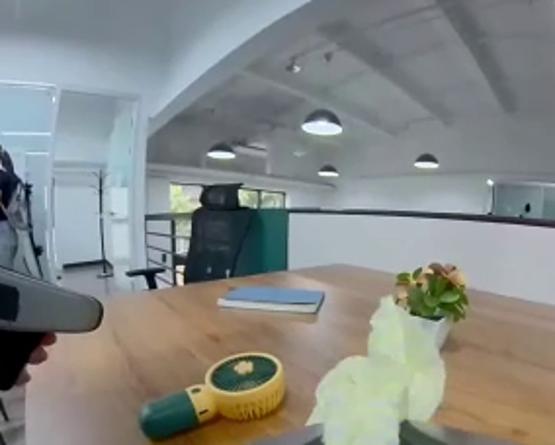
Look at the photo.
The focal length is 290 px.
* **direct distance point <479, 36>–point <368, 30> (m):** 1.42
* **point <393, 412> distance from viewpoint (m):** 0.07
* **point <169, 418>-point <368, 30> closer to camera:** point <169, 418>
